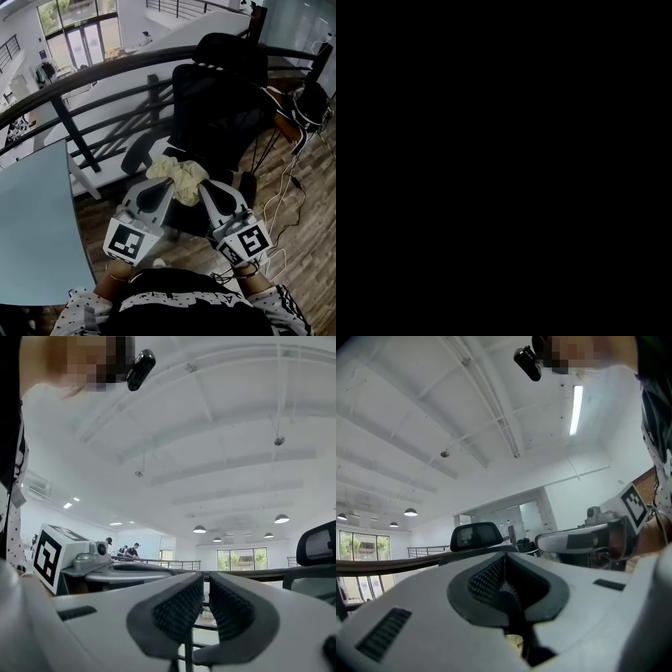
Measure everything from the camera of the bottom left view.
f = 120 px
In the real scene, the spot at (x=113, y=470) and the spot at (x=116, y=463) are separated by 0.25 metres, point to point.
The depth gap between the spot at (x=238, y=442) and the farther spot at (x=259, y=479) is 0.79 metres.
The distance between the lens and the spot at (x=212, y=502) is 4.93 metres.
As the crow flies, the spot at (x=255, y=512) to the spot at (x=259, y=479) is 2.05 metres.
The depth of the spot at (x=255, y=512) is 4.56 metres.
A straight line from the spot at (x=132, y=513) to the spot at (x=238, y=442) would be 3.88 metres long.
The depth at the spot at (x=113, y=470) is 3.79 metres.
The estimated depth of the spot at (x=116, y=463) from the camera is 3.79 metres.
